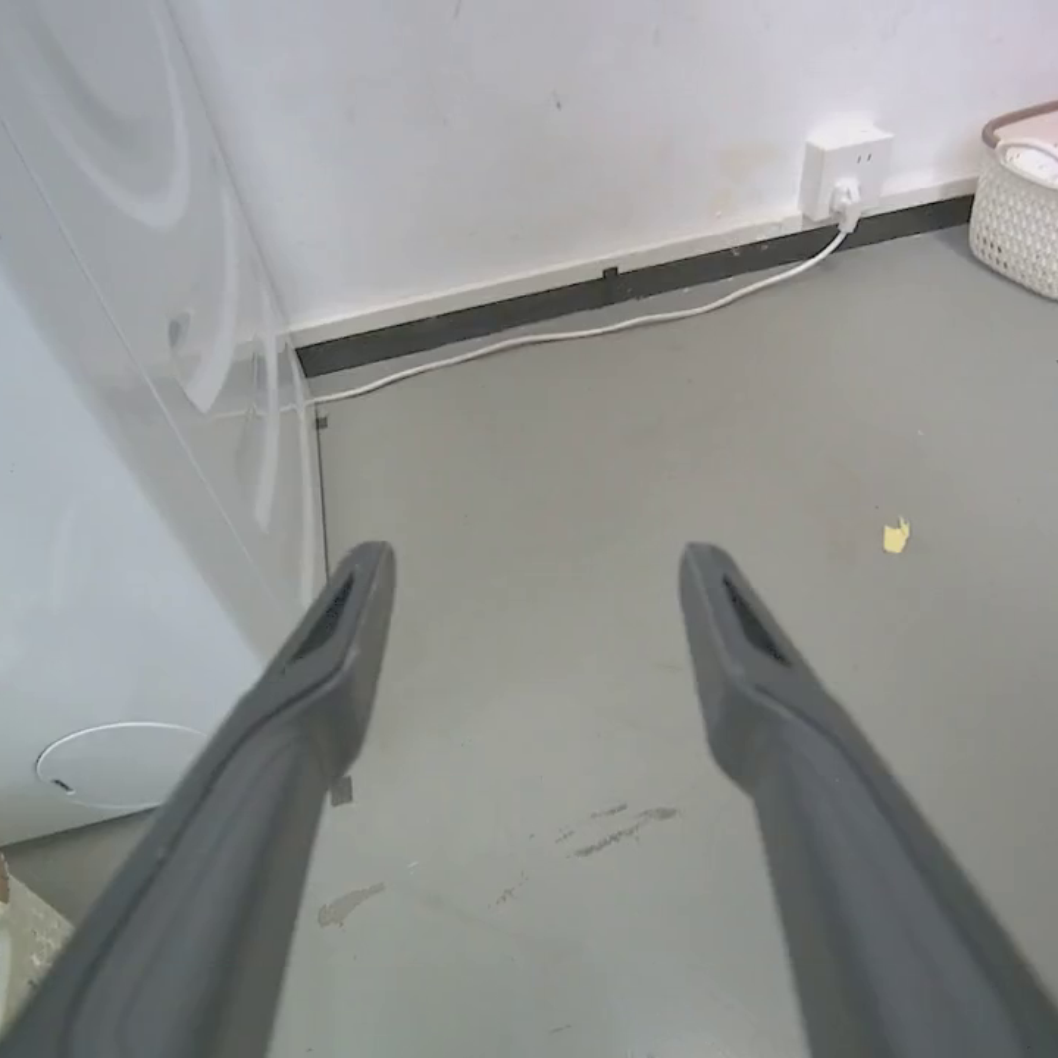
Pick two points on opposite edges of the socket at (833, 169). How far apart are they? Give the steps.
Actual span ≈ 9.9 cm
Endpoints: (804, 166), (883, 176)
Span in the image = sqrt((883 - 804)^2 + (176 - 166)^2) = 80 px
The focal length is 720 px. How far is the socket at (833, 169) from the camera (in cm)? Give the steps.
Distance = focal length * actual span / span in the image = 720 * 9.9 / 80 = 89.1 cm
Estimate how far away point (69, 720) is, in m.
0.412
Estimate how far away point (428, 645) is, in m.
0.614
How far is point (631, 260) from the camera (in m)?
0.875
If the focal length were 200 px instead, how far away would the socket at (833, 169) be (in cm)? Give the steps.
Distance = focal length * actual span / span in the image = 200 * 9.9 / 80 = 24.8 cm
